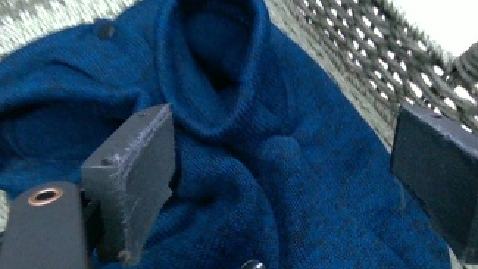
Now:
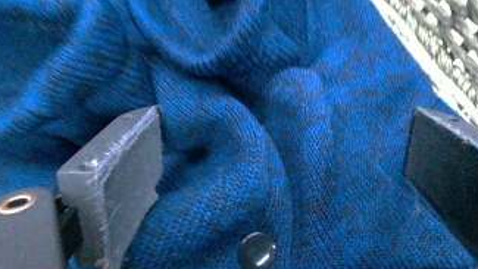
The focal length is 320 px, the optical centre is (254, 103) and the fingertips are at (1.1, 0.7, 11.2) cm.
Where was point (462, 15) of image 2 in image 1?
[401, 93]
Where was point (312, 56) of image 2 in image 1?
[292, 126]
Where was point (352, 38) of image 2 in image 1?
[322, 112]
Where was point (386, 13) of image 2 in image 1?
[349, 92]
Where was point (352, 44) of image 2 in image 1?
[322, 117]
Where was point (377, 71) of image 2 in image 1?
[342, 136]
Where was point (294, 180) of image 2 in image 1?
[280, 220]
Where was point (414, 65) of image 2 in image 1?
[369, 131]
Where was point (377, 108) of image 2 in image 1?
[343, 164]
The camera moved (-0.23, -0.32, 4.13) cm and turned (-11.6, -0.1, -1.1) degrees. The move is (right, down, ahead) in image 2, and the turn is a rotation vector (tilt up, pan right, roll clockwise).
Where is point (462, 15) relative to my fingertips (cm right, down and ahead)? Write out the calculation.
In image 1: (401, 93)
Lens distortion: small
Corrected for the turn = (401, 93) rotated by (11.6, 0.1, 1.1) degrees = (406, 30)
Disparity in x = 406 - 462 = -56 px
Pixels from centre = 406 - 254 = 152 px
Depth = (focal length · move right - pixels from centre · move ahead) / disparity = (320 · (-0.23) - 152 · 4.13) / (-56) = (-73.6 - 627.76) / (-56) = -701.36 / (-56) = 12.5 cm
Right of the camera = (x - centre x) · depth / focal length = (462 - 254) · 12.5 / 320 = 8.1 cm
Down from the camera = (y - centre y) · depth / focal length = (15 - 103) · 12.5 / 320 = -3.4 cm
From the fingertips = (right, down, depth) - fingertips = (8.1, -3.4, 12.5) - (1.1, 0.7, 11.2) = (7.0, -4.1, 1.3) cm
If I closed now, would that point be between the fingertips? no
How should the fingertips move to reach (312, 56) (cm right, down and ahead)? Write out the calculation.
In image 1: (292, 126)
Lens distortion: small
Corrected for the turn = (292, 126) rotated by (11.6, 0.1, 1.1) degrees = (293, 62)
Disparity in x = 293 - 312 = -19 px
Pixels from centre = 293 - 254 = 39 px
Depth = (focal length · move right - pixels from centre · move ahead) / disparity = (320 · (-0.23) - 39 · 4.13) / (-19) = (-73.6 - 161.07) / (-19) = -234.67 / (-19) = 12.4 cm
Right of the camera = (x - centre x) · depth / focal length = (312 - 254) · 12.4 / 320 = 2.2 cm
Down from the camera = (y - centre y) · depth / focal length = (56 - 103) · 12.4 / 320 = -1.8 cm
From the fingertips = (right, down, depth) - fingertips = (2.2, -1.8, 12.4) - (1.1, 0.7, 11.2) = (1.1, -2.5, 1.2) cm
If I closed now, would that point be between the fingertips? no
